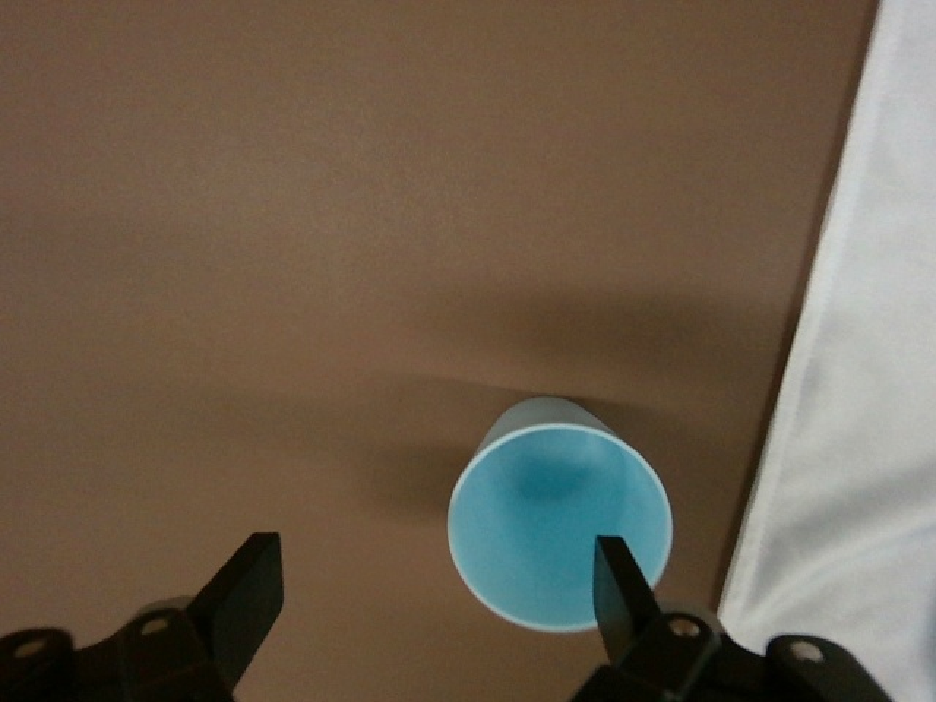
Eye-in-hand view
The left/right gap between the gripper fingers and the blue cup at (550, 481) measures 1.9 in to the right.
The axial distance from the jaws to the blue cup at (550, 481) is 4.4 in.
